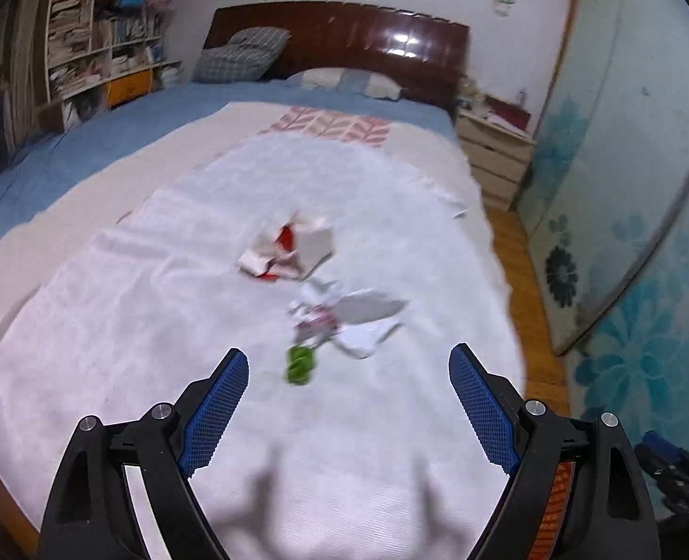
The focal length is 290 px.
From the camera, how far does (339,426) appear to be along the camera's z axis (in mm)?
174

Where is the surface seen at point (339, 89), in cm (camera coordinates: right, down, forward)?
(-2.8, -102.6, 133.2)

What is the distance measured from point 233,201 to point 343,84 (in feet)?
4.397

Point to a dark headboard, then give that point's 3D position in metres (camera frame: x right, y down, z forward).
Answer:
[347,34], at (0.013, -1.547, 1.361)

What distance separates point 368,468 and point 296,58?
206.7 centimetres

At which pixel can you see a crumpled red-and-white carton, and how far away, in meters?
(287, 250), 0.296 meters

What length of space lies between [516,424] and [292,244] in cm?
26.2

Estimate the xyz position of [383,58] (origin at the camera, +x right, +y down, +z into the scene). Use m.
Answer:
(0.236, -1.351, 1.399)

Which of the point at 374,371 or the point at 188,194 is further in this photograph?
the point at 188,194

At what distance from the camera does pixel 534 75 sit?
50.36 inches

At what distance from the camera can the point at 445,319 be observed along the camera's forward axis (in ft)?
0.889

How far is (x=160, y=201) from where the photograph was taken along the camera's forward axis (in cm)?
38.3

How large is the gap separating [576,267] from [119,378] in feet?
4.350

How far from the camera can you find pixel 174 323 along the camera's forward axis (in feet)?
0.719

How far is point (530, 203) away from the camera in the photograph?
4.823 feet

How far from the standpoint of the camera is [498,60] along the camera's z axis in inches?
51.44

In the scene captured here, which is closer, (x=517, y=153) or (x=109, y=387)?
(x=109, y=387)

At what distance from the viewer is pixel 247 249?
306 millimetres

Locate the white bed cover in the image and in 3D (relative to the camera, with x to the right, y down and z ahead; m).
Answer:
[158,313], at (-0.168, 0.031, 0.224)

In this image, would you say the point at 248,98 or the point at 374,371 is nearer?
the point at 374,371
